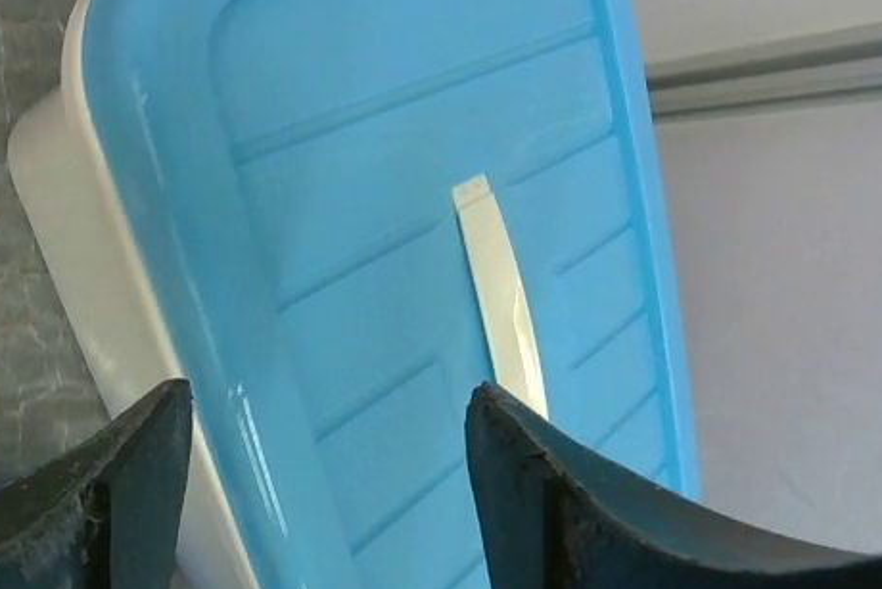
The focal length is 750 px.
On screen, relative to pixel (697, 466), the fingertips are higher.
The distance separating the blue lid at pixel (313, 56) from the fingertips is 4.6 inches.
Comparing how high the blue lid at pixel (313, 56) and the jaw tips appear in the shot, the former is higher.
